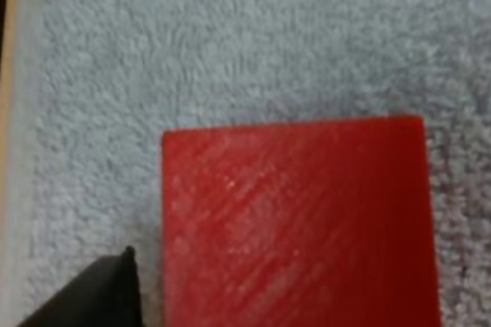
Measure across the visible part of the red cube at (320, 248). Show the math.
True size: about 3.9 cm
Opposite edges: (162, 253), (434, 246)
Size in the image = sqrt((434 - 162)^2 + (253 - 246)^2) = 272 px
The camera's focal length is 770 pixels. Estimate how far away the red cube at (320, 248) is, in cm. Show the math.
Depth = focal length * true size / size in the image = 770 * 3.9 / 272 = 11.0 cm
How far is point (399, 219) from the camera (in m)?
0.111
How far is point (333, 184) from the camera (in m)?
0.113
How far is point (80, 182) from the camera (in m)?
0.155
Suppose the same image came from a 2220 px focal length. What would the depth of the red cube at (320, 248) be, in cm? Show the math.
Depth = focal length * true size / size in the image = 2220 * 3.9 / 272 = 31.8 cm
